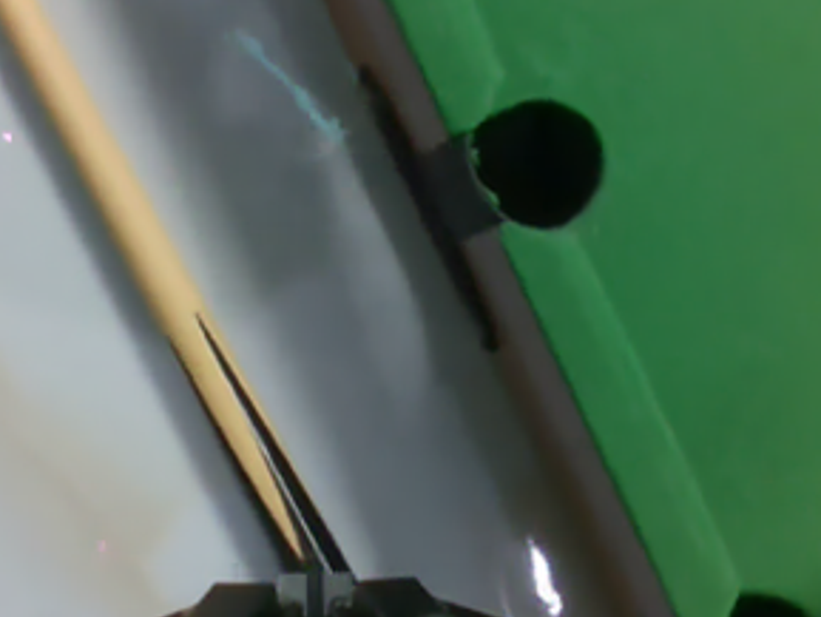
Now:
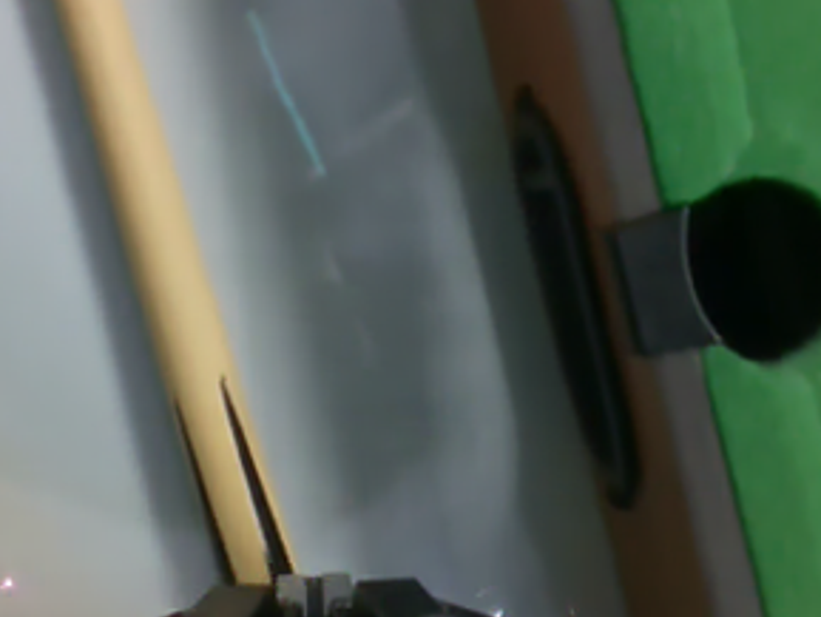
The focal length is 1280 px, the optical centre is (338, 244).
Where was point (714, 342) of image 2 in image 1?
[503, 220]
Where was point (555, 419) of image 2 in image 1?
[446, 300]
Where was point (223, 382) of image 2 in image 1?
[198, 317]
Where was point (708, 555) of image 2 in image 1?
[530, 364]
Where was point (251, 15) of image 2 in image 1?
[167, 51]
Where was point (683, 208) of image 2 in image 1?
[466, 135]
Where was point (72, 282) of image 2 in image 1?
[78, 269]
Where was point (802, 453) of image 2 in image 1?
[579, 284]
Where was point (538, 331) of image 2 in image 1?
[421, 238]
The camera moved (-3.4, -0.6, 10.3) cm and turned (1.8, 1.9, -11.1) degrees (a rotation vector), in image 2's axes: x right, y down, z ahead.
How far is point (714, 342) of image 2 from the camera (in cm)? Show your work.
In image 1: (503, 220)
Lens distortion: small
With the camera's turn undone = (503, 220) rotated by (-1.8, -1.9, 11.1) degrees = (458, 288)
Shift in x = 458 - 714 = -256 px
Pixels from centre = 458 - 338 = 120 px
Depth = (focal length * move right - pixels from centre * move ahead) / shift = (1280 * (-3.4) - 120 * 10.3) / (-256) = (-4352 - 1236) / (-256) = -5588 / (-256) = 21.8 cm
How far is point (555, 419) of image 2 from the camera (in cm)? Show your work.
In image 1: (446, 300)
Lens distortion: small
With the camera's turn undone = (446, 300) rotated by (-1.8, -1.9, 11.1) degrees = (387, 356)
Shift in x = 387 - 555 = -168 px
Pixels from centre = 387 - 338 = 49 px
Depth = (focal length * move right - pixels from centre * move ahead) / shift = (1280 * (-3.4) - 49 * 10.3) / (-168) = (-4352 - 504.7) / (-168) = -4856.7 / (-168) = 28.9 cm
